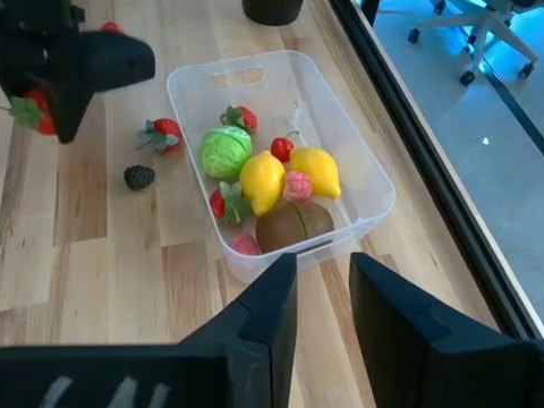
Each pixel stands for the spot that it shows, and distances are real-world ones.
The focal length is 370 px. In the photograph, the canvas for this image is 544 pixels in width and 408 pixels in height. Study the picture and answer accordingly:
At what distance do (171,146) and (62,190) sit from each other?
106 mm

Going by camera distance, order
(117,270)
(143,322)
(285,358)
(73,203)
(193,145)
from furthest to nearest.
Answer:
(193,145), (73,203), (117,270), (143,322), (285,358)

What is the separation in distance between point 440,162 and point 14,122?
0.44m

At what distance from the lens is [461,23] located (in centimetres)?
185.3

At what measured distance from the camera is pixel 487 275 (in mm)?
319

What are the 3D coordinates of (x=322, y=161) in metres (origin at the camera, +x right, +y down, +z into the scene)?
(0.047, -0.039, 0.337)

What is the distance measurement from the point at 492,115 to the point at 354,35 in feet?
5.02

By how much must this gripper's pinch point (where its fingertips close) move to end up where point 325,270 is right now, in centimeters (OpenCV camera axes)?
(3.2, 4.0, 21.7)

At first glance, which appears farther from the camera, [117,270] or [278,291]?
[117,270]

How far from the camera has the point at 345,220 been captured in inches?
13.88

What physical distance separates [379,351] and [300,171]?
0.27m

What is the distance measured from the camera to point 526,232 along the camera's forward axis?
1359mm

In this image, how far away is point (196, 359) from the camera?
0.04 meters

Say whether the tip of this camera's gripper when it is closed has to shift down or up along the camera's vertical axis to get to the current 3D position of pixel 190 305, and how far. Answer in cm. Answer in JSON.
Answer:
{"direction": "down", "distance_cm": 6.3}

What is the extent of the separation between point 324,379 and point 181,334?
0.12 metres

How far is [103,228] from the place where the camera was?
332 millimetres

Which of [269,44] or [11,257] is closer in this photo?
[11,257]

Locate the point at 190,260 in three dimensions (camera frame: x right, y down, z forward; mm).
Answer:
(-69, 48, 322)

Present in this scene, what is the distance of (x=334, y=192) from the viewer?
333 mm

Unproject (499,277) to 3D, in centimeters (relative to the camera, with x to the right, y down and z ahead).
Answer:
(20.4, 6.6, 31.8)

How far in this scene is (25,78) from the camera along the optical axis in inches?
10.26

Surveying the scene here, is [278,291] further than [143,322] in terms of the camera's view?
No

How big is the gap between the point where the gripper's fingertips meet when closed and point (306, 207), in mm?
205

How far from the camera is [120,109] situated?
0.41 meters

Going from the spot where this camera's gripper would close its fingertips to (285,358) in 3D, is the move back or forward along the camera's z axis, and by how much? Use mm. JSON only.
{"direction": "back", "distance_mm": 32}

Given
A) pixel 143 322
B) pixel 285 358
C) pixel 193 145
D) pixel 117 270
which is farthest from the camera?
pixel 193 145

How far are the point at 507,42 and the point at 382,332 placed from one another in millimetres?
2300
